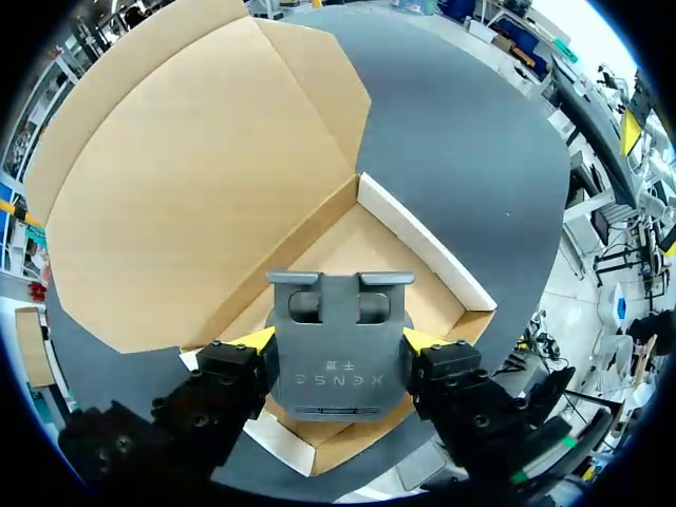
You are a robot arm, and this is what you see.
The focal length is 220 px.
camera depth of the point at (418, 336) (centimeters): 9
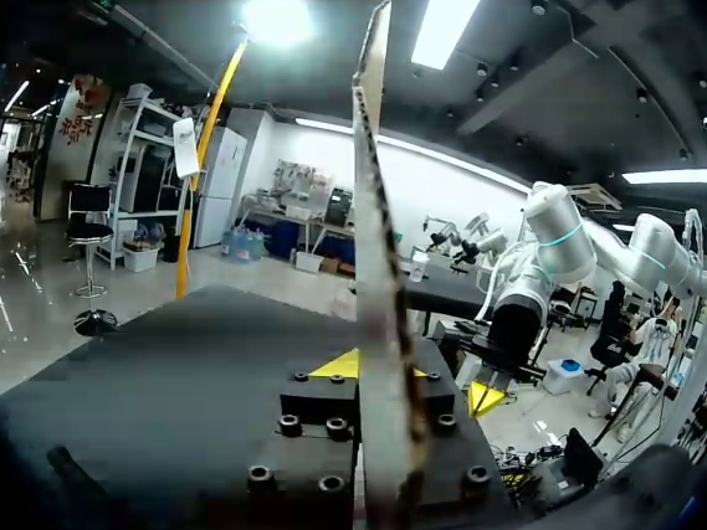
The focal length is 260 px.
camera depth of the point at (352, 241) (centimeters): 450
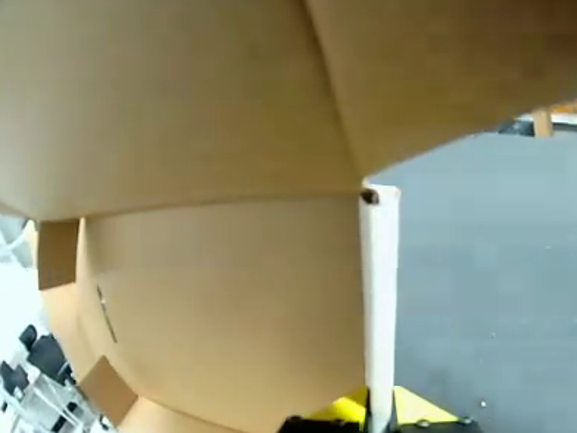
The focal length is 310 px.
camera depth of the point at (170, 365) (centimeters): 16
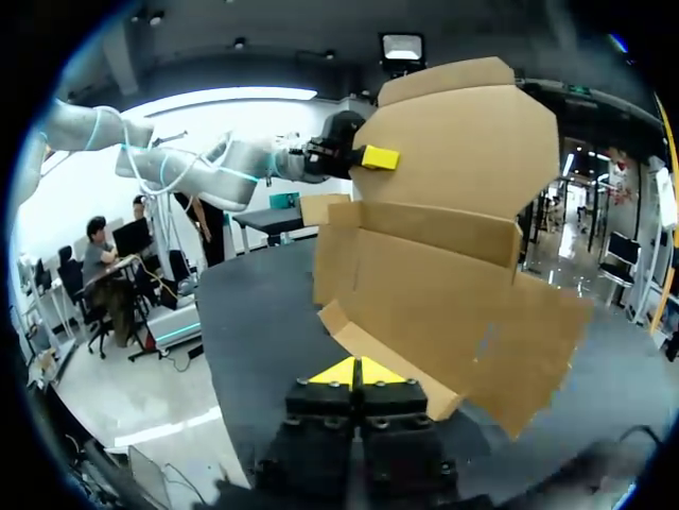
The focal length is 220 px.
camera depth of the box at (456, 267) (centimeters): 20
